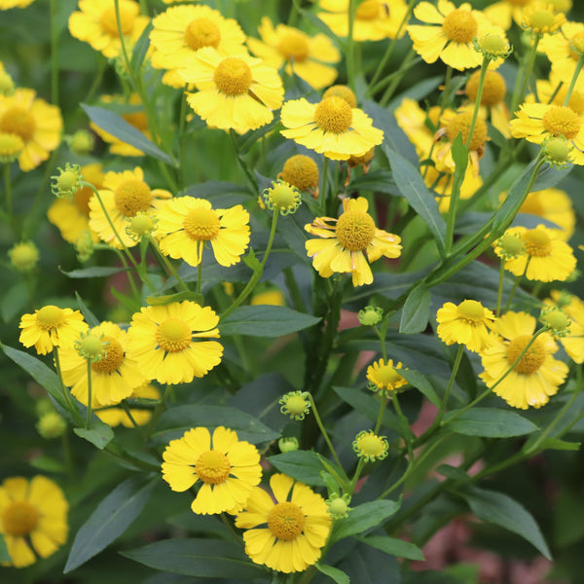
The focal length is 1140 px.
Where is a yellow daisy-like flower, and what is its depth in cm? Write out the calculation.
Position in the image: (330, 127)
Endpoints: (280, 114), (383, 140)
Size in pixels = √((383 − 280)² + (140 − 114)²) = 106 px
Actual size ≈ 4.2 cm
Distance from the camera = focal length × actual size ÷ size in pixels = 1140 × 4.2 ÷ 106 = 45.2 cm
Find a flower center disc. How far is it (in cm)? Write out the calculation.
Position in the image: (286, 521)
Endpoints: (282, 503), (289, 540)
Size in pixels = √((289 − 282)² + (540 − 503)²) = 38 px
Actual size ≈ 1.5 cm
Distance from the camera = focal length × actual size ÷ size in pixels = 1140 × 1.5 ÷ 38 = 45.0 cm
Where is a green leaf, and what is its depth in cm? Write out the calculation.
Position in the image: (198, 560)
Endpoints: (120, 552), (266, 571)
Size in pixels = √((266 − 120)² + (571 − 552)²) = 147 px
Actual size ≈ 6.2 cm
Distance from the camera = focal length × actual size ÷ size in pixels = 1140 × 6.2 ÷ 147 = 48.1 cm
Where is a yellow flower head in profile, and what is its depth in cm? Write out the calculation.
Position in the image: (233, 90)
Endpoints: (180, 69), (277, 108)
Size in pixels = √((277 − 180)² + (108 − 69)²) = 105 px
Actual size ≈ 4.3 cm
Distance from the camera = focal length × actual size ÷ size in pixels = 1140 × 4.3 ÷ 105 = 46.7 cm
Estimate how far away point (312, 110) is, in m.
0.464
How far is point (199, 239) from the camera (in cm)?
43.7
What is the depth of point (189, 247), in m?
0.437
